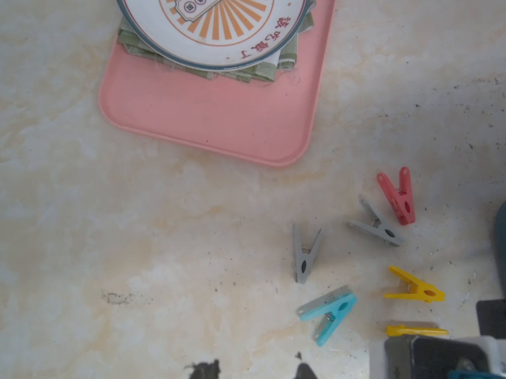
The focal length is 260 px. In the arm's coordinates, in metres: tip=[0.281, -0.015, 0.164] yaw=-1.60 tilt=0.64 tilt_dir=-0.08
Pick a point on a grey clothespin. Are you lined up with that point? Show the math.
Grey clothespin: pixel (304, 255)
Where the gripper would land, going straight down: (239, 309)
Offset right in the picture ≈ 0.062 m
Offset up in the picture ≈ 0.047 m
Picture right, in the arm's axes = (cos(yaw), sin(yaw)) = (cos(-1.60), sin(-1.60)) = (-0.029, -1.000)
Picture up, in the arm's axes = (-sin(yaw), cos(yaw)) = (1.000, -0.029)
Move = offset right × picture right + offset up × picture up = 0.062 × (-0.029, -1.000) + 0.047 × (1.000, -0.029) = (0.045, -0.063) m
Goal = tip + move = (0.281, -0.015) + (0.045, -0.063) = (0.326, -0.078) m
Length of the move = √(0.045² + (-0.063)²) = 0.077 m
Lined up (within 0.02 m)? 0.077 ≥ 0.02, so no
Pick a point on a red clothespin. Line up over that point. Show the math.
Red clothespin: pixel (401, 198)
Where the gripper would land, going straight down: (239, 309)
Offset right in the picture ≈ 0.160 m
Offset up in the picture ≈ 0.100 m
Picture right, in the arm's axes = (cos(yaw), sin(yaw)) = (cos(-1.60), sin(-1.60)) = (-0.029, -1.000)
Picture up, in the arm's axes = (-sin(yaw), cos(yaw)) = (1.000, -0.029)
Move = offset right × picture right + offset up × picture up = 0.160 × (-0.029, -1.000) + 0.100 × (1.000, -0.029) = (0.095, -0.163) m
Goal = tip + move = (0.281, -0.015) + (0.095, -0.163) = (0.376, -0.178) m
Length of the move = √(0.095² + (-0.163)²) = 0.189 m
Lined up already (within 0.02 m)? 0.189 ≥ 0.02, so no
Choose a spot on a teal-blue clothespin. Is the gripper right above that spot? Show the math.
Teal-blue clothespin: pixel (337, 308)
Where the gripper would land, going straight down: (239, 309)
Offset right in the picture ≈ 0.090 m
Offset up in the picture ≈ 0.002 m
Picture right, in the arm's axes = (cos(yaw), sin(yaw)) = (cos(-1.60), sin(-1.60)) = (-0.029, -1.000)
Picture up, in the arm's axes = (-sin(yaw), cos(yaw)) = (1.000, -0.029)
Move = offset right × picture right + offset up × picture up = 0.090 × (-0.029, -1.000) + 0.002 × (1.000, -0.029) = (-0.001, -0.090) m
Goal = tip + move = (0.281, -0.015) + (-0.001, -0.090) = (0.280, -0.105) m
Length of the move = √((-0.001)² + (-0.090)²) = 0.090 m
Lined up (within 0.02 m)? 0.090 ≥ 0.02, so no
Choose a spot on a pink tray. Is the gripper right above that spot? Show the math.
Pink tray: pixel (250, 121)
Where the gripper would land, going straight down: (239, 309)
Offset right in the picture ≈ 0.013 m
Offset up in the picture ≈ 0.179 m
Picture right, in the arm's axes = (cos(yaw), sin(yaw)) = (cos(-1.60), sin(-1.60)) = (-0.029, -1.000)
Picture up, in the arm's axes = (-sin(yaw), cos(yaw)) = (1.000, -0.029)
Move = offset right × picture right + offset up × picture up = 0.013 × (-0.029, -1.000) + 0.179 × (1.000, -0.029) = (0.179, -0.018) m
Goal = tip + move = (0.281, -0.015) + (0.179, -0.018) = (0.460, -0.033) m
Length of the move = √(0.179² + (-0.018)²) = 0.180 m
Lined up (within 0.02 m)? 0.180 ≥ 0.02, so no
